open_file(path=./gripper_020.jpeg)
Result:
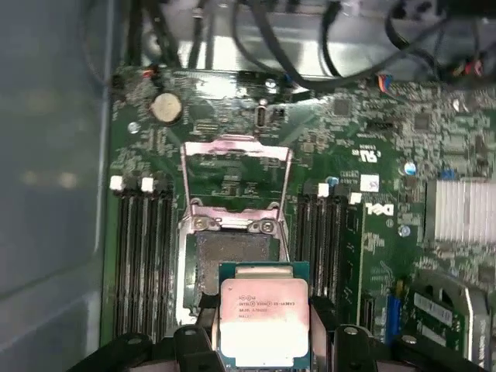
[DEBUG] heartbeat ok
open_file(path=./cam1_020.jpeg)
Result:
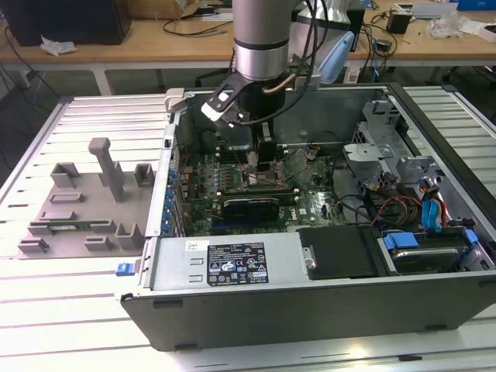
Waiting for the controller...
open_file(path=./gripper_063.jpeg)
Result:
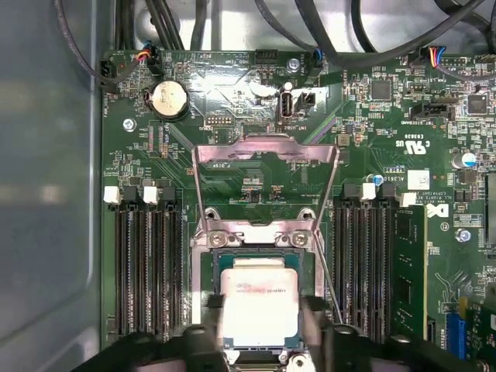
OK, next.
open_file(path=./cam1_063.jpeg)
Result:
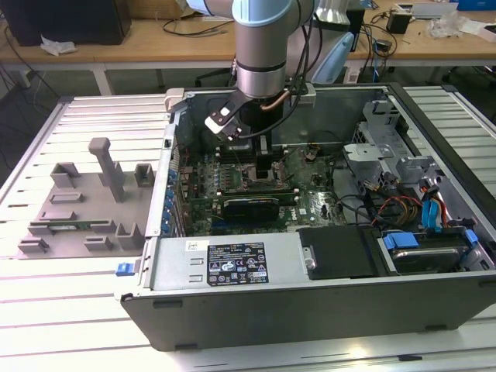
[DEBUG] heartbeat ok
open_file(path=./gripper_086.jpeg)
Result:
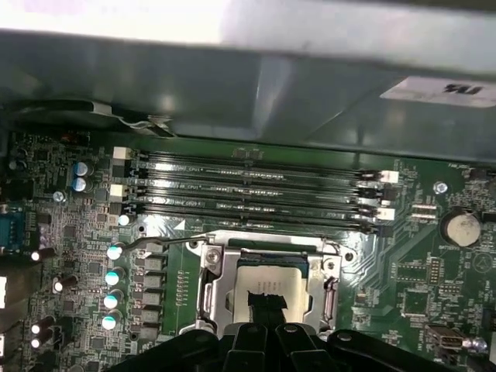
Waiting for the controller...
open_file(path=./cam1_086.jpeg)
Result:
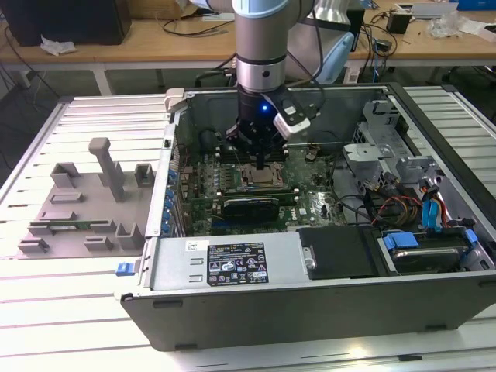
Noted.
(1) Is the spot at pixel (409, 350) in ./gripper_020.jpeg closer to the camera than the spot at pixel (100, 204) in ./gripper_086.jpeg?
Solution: yes
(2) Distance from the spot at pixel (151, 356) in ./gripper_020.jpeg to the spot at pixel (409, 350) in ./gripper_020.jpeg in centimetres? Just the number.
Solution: 8.6
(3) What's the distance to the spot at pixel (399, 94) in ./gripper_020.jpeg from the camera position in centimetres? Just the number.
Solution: 21.8
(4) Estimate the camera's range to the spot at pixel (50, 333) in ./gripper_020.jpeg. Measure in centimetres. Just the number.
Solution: 16.3
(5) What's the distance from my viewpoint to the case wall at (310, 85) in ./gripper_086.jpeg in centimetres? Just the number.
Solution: 8.3
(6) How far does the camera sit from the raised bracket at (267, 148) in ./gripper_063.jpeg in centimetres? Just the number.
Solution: 17.8
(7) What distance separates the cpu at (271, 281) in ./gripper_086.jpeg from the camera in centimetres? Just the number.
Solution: 18.0
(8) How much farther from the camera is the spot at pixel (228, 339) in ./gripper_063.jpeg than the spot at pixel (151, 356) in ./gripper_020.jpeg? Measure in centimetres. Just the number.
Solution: 6.9
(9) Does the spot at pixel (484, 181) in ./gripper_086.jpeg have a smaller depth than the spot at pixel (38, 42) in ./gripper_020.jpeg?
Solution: no
